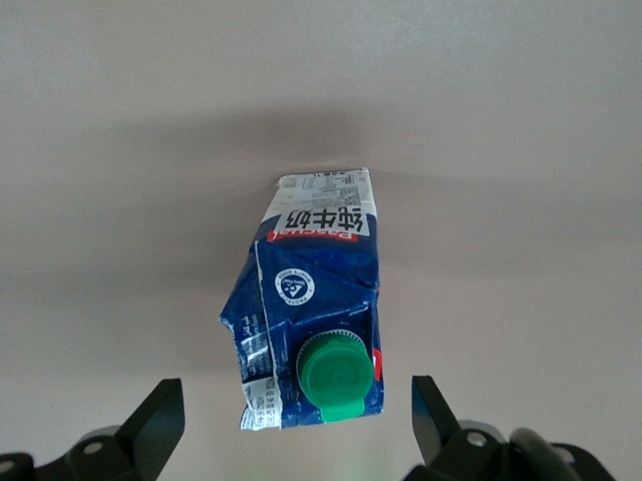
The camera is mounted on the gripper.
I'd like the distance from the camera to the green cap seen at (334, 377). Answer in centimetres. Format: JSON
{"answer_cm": 15.8}
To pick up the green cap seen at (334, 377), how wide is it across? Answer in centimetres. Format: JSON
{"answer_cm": 3.1}
